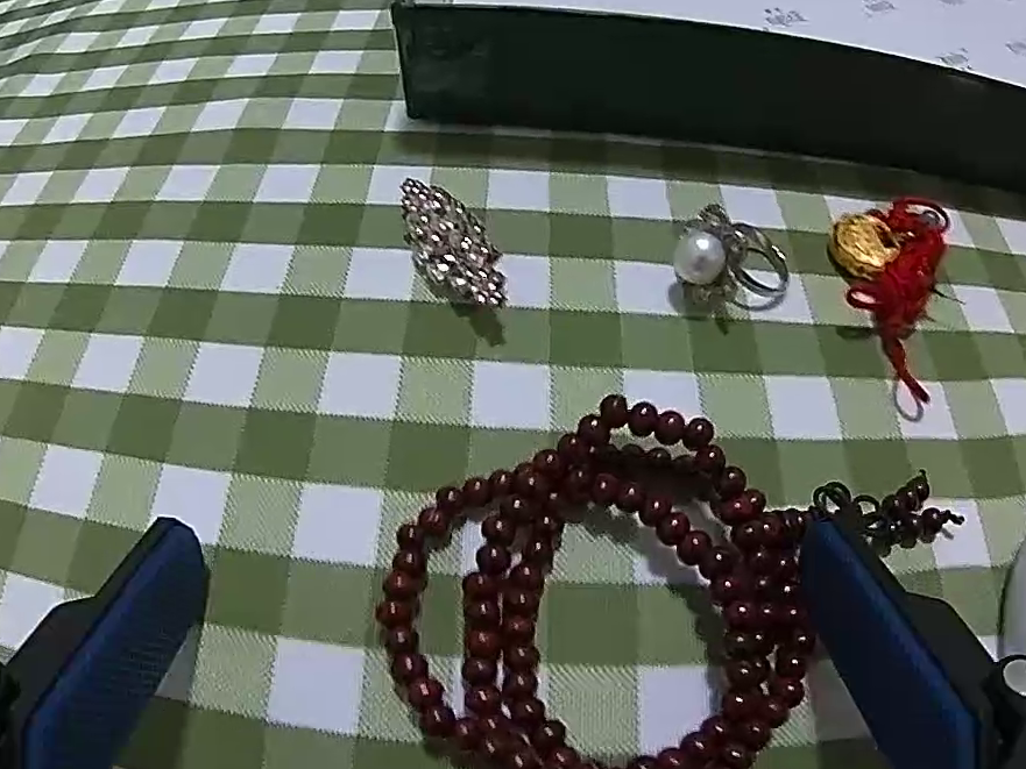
I'd like to know the width of the silver brooch near (446,239). Answer in inches.
Answer: 0.7 inches
i need the depth for the silver brooch near (446,239)
Answer in inches.
Answer: 5.9 inches
Can you tell how far the green-and-white checked cloth is from the camera? Answer in inches.
Answer: 6.2 inches
